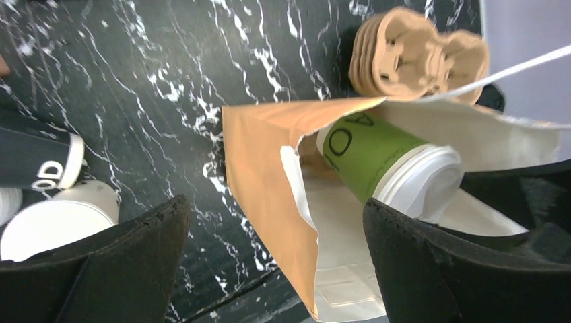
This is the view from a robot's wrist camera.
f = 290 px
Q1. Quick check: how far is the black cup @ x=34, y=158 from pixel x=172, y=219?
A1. Around 9.6 in.

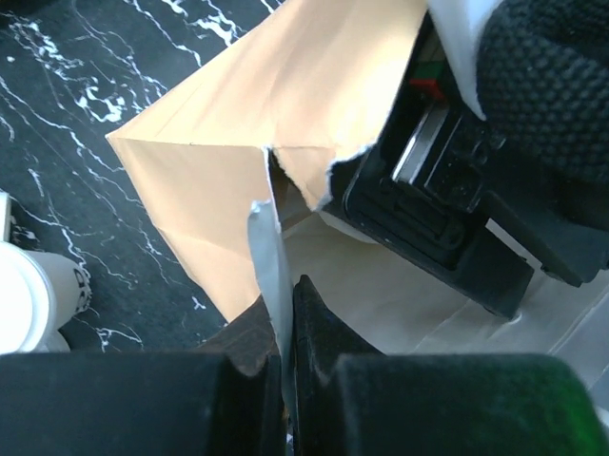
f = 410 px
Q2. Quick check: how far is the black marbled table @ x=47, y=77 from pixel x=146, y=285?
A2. Around 8.4 in.

